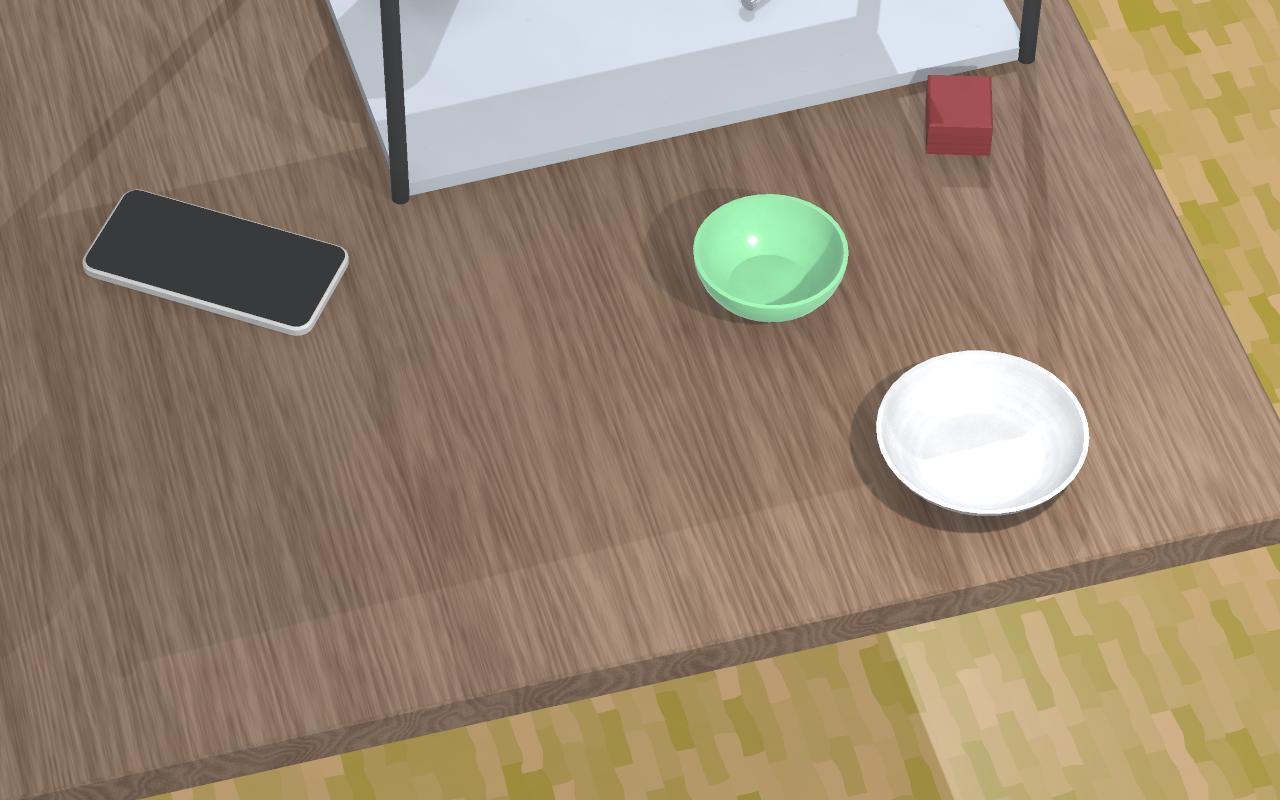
> Depth reading at the phone at [216, 262]? Use feet. A rough figure will do. Reply in plain English.
Its depth is about 8 feet.
> What is the distance between the camera and the block at [959, 115]? Use feet. A rough figure will do. Reply in plain English.
About 8 feet from the camera.
> If I'm looking through this camera, how far away is the bowl at [982, 432]? Use feet. A rough figure will do. Reply in plain English.
Around 8 feet.
> what is distance of the spot at pixel [938, 244] to the camera
Use feet. A rough figure will do. Reply in plain English.
Around 8 feet.
> How far is the spot at pixel [181, 756] from where the picture was taken? Use feet. A rough figure will do. Reply in plain English.
Depth: 7 feet.
> Along the viewing direction, how far away is the spot at pixel [736, 110]? Use feet. A rough figure will do. Reply in plain English.
Depth: 9 feet.
